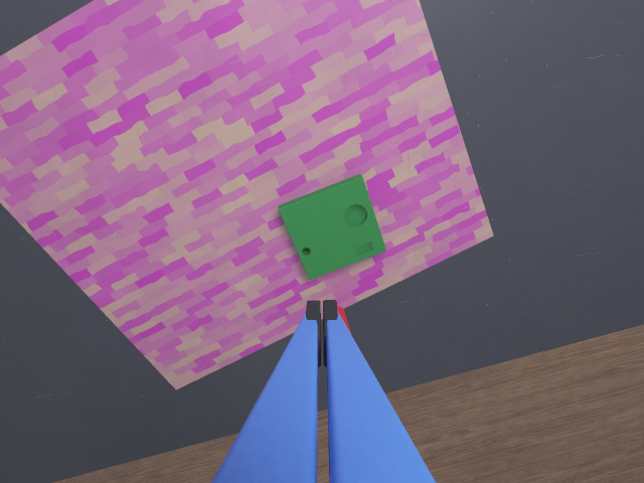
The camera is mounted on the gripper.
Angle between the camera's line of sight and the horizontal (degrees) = 65
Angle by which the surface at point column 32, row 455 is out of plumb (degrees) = 90
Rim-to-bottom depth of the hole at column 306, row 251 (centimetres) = 1
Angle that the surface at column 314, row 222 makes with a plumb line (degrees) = 90
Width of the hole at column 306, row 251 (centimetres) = 1
